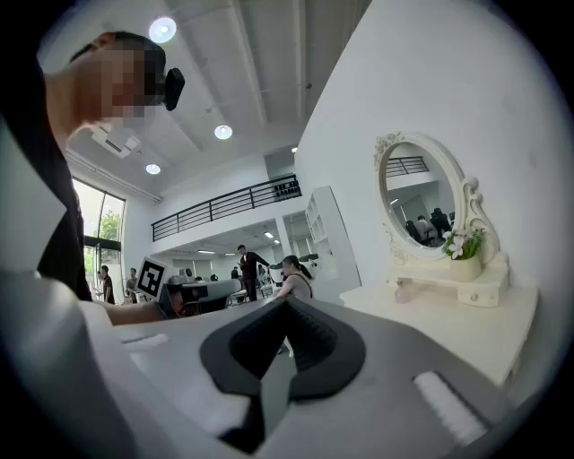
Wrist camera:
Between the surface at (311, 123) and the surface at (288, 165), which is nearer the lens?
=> the surface at (311, 123)
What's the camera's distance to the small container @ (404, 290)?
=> about 1.8ft
